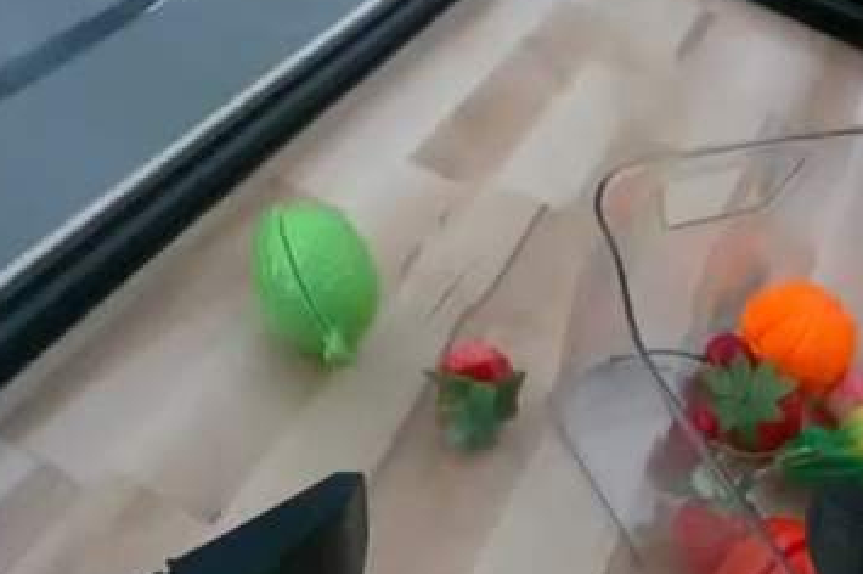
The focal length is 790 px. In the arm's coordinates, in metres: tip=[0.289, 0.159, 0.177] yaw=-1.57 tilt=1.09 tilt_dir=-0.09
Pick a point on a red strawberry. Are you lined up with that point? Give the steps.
Red strawberry: pixel (703, 529)
Where the gripper would land if lowered vertically: below the image
Offset right in the image ≈ 0.083 m
Offset up in the image ≈ 0.090 m
Image right, in the arm's axes = (cos(yaw), sin(yaw)) = (cos(-1.57), sin(-1.57)) = (0.001, -1.000)
Image up, in the arm's axes = (-sin(yaw), cos(yaw)) = (1.000, 0.001)
Move = offset right × image right + offset up × image up = 0.083 × (0.001, -1.000) + 0.090 × (1.000, 0.001) = (0.090, -0.083) m
Target = tip + move = (0.289, 0.159) + (0.090, -0.083) = (0.379, 0.076) m
Length of the move = √(0.090² + (-0.083)²) = 0.122 m
Lined up (within 0.02 m)? 0.122 ≥ 0.02, so no
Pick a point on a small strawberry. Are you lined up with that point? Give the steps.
Small strawberry: pixel (477, 378)
Where the gripper would land if lowered vertically: below the image
Offset right in the image ≈ -0.003 m
Offset up in the image ≈ 0.143 m
Image right, in the arm's axes = (cos(yaw), sin(yaw)) = (cos(-1.57), sin(-1.57)) = (0.001, -1.000)
Image up, in the arm's axes = (-sin(yaw), cos(yaw)) = (1.000, 0.001)
Move = offset right × image right + offset up × image up = -0.003 × (0.001, -1.000) + 0.143 × (1.000, 0.001) = (0.143, 0.003) m
Target = tip + move = (0.289, 0.159) + (0.143, 0.003) = (0.432, 0.162) m
Length of the move = √(0.143² + 0.003²) = 0.143 m
Lined up (within 0.02 m)? 0.143 ≥ 0.02, so no
